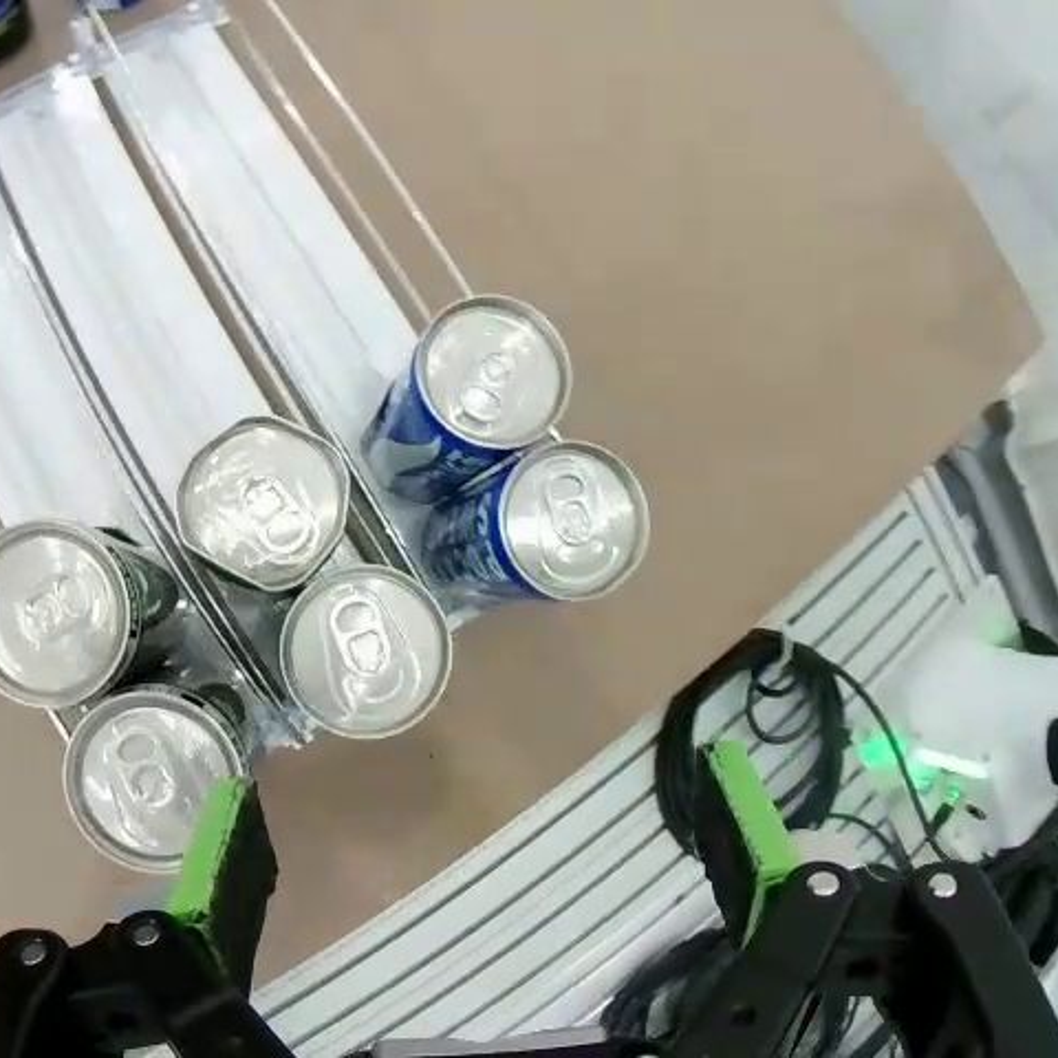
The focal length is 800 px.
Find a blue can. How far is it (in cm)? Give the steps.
Location: (552, 527)
Opposite edges: (535, 448), (535, 596)
Span in the image = 596 − 448 = 148 px
Actual span ≈ 4.7 cm
Depth = focal length × actual span / span in the image = 800 × 4.7 / 148 = 25.4 cm
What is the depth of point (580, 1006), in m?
0.53
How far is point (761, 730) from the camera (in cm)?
57.1
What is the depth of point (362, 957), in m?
0.49
